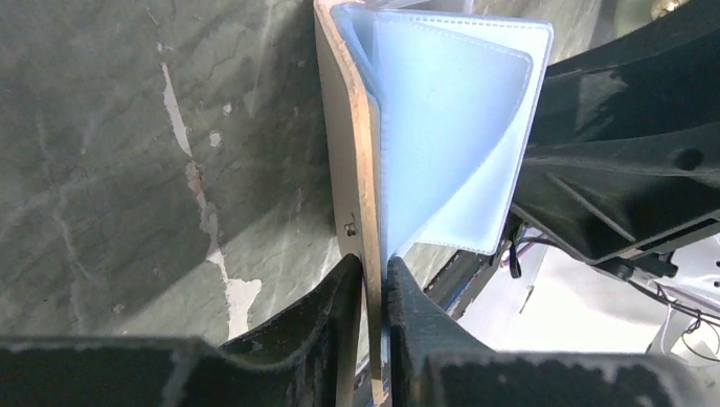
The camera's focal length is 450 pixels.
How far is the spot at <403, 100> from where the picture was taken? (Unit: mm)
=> 130 mm.
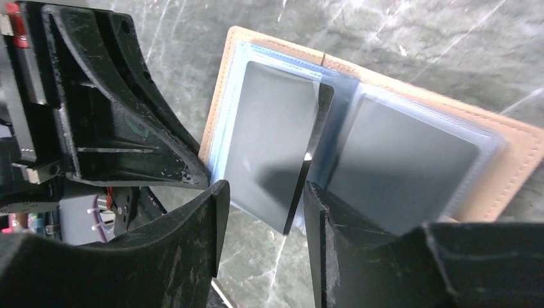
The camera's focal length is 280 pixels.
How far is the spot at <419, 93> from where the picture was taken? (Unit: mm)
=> 122 mm.
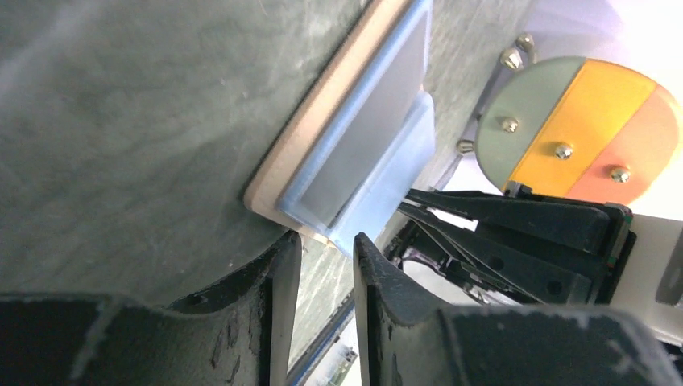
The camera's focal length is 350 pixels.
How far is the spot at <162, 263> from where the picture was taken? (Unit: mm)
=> 89 mm.
